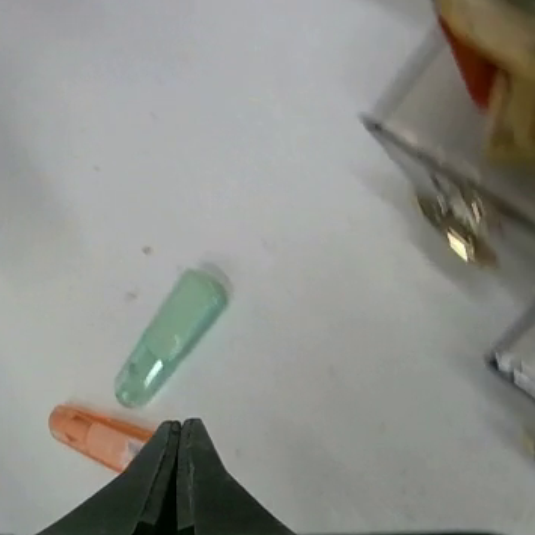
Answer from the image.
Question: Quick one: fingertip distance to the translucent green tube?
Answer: Approximately 15.9 cm

